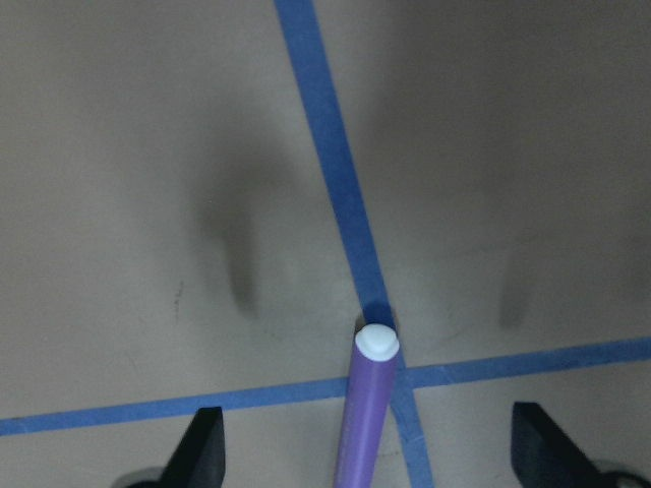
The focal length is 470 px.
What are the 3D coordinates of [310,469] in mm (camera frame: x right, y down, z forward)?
(-8, 98, 208)

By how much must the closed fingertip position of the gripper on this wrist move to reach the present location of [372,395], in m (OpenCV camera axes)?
(0.003, -0.005, 0.004)

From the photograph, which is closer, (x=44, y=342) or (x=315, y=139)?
(x=315, y=139)

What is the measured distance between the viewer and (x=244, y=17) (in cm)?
12.9

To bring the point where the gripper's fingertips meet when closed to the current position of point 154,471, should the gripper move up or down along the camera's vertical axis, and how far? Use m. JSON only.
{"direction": "down", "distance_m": 0.047}

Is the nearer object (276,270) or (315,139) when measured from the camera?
(315,139)

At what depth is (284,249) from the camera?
16.0 centimetres

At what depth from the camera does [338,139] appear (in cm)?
14.1

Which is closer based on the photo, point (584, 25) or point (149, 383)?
point (584, 25)

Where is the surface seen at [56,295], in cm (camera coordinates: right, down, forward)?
(-10.3, 1.9, 17.8)

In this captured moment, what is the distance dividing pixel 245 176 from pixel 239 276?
0.04 meters

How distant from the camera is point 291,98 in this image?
137 mm

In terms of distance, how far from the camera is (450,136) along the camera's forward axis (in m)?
0.14

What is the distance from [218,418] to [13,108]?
115 mm

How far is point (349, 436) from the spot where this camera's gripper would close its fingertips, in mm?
24

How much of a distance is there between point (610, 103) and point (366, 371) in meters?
0.11

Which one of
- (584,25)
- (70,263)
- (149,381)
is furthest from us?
(149,381)

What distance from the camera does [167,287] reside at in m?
0.17

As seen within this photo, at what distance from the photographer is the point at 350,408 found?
175 millimetres

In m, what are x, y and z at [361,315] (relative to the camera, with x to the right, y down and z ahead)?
(0.012, 0.025, 0.168)

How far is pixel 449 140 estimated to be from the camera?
0.452ft

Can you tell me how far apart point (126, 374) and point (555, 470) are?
0.16 meters

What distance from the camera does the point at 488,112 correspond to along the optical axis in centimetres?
13.3

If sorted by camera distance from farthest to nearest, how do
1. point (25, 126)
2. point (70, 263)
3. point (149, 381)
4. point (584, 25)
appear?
point (149, 381) > point (70, 263) > point (25, 126) > point (584, 25)

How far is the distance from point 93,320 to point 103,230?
0.04 m

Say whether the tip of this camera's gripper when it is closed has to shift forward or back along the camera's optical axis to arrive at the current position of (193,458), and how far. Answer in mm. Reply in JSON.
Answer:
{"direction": "back", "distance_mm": 44}

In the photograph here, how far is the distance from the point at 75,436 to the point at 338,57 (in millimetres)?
200
